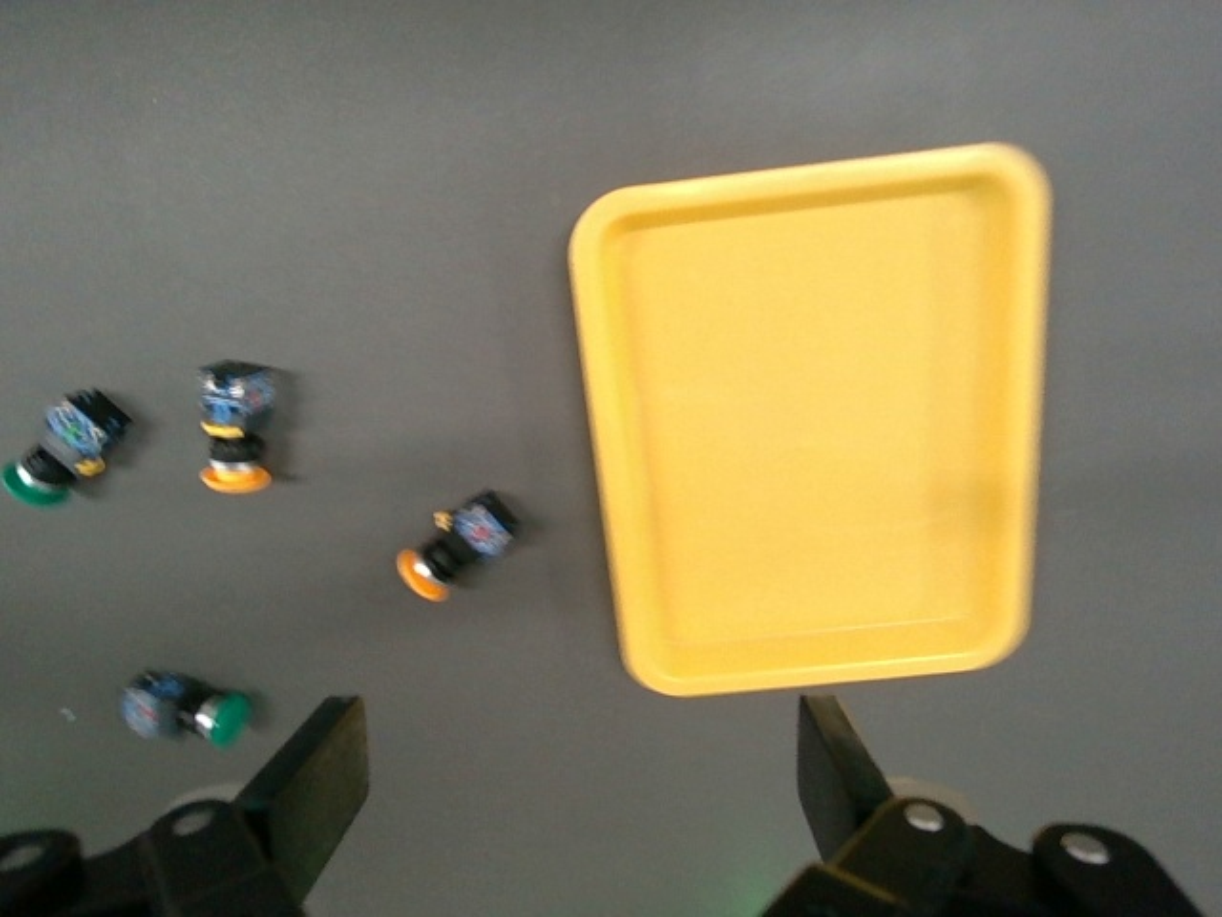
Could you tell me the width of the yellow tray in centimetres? 27.0 centimetres.
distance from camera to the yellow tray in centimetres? 45.9 centimetres.
